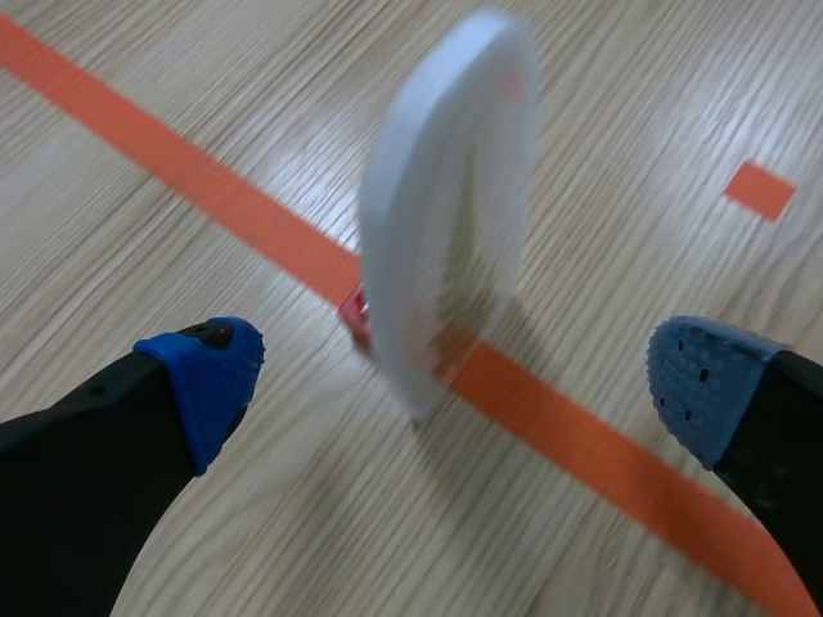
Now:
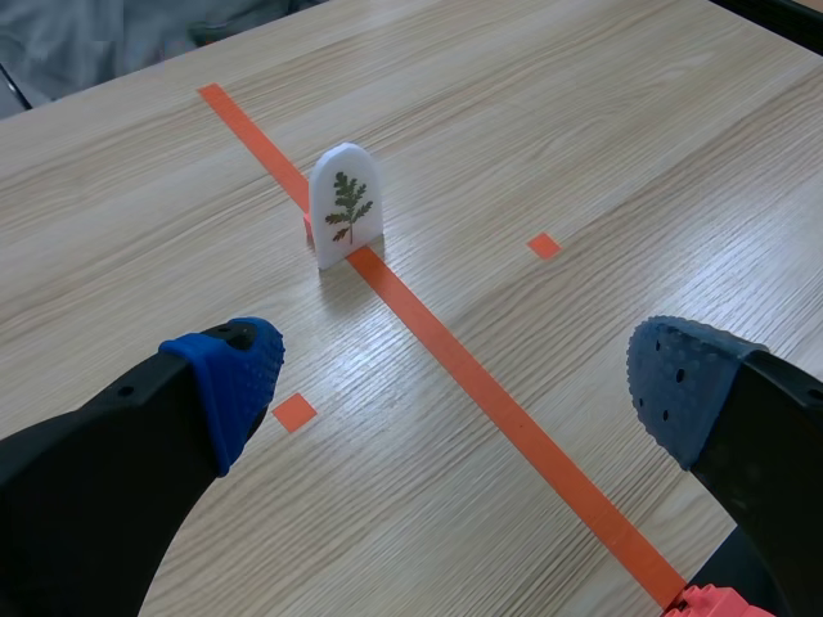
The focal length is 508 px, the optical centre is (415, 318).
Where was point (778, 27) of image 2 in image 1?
out of view
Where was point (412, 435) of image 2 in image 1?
out of view
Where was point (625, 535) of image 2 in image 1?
out of view
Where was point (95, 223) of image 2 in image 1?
out of view
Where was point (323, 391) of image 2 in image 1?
out of view
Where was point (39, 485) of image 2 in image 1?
on the gripper
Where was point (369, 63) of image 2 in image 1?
out of view
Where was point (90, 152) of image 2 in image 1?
out of view
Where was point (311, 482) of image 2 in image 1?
out of view
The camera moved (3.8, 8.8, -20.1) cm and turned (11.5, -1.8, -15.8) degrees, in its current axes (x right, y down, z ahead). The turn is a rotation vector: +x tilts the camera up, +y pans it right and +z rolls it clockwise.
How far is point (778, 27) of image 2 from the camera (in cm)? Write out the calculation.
In image 1: out of view, so can't triangulate
Depth ≈ 56.1 cm
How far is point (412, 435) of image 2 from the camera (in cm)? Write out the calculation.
In image 1: out of view, so can't triangulate
Depth ≈ 30.6 cm
